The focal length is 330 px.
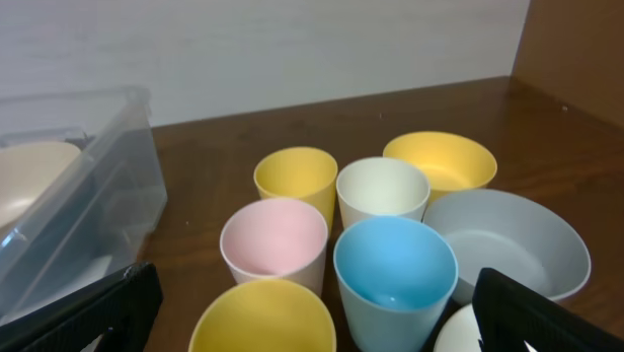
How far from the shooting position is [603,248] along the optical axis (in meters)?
0.307

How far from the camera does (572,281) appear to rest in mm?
238

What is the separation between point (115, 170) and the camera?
0.960 ft

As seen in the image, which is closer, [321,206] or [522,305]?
[522,305]

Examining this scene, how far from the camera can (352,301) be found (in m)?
0.196

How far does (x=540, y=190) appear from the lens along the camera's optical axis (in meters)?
0.380

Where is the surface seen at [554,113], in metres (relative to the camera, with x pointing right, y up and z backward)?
(0.397, 0.103, -0.532)

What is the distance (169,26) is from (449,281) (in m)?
0.524

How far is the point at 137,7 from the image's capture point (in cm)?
48.1

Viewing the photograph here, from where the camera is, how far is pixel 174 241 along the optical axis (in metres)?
0.352

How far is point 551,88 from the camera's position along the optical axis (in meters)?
0.589

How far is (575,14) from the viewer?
1.733ft

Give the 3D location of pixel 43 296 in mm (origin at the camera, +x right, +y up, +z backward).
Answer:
(-170, -76, -207)

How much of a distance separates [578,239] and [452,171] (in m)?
0.168

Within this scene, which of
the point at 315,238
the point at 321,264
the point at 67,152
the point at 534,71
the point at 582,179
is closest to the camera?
the point at 321,264

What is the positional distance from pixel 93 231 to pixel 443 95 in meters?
0.582

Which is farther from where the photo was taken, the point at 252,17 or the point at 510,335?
the point at 252,17

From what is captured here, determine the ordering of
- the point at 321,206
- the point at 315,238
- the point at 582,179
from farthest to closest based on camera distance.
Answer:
the point at 582,179 → the point at 321,206 → the point at 315,238

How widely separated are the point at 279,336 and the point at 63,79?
1.778 feet

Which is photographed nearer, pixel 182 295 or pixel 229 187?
pixel 182 295

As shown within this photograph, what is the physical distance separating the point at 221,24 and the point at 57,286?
0.437m

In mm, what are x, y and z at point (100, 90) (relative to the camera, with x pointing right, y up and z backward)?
(-231, 93, -355)
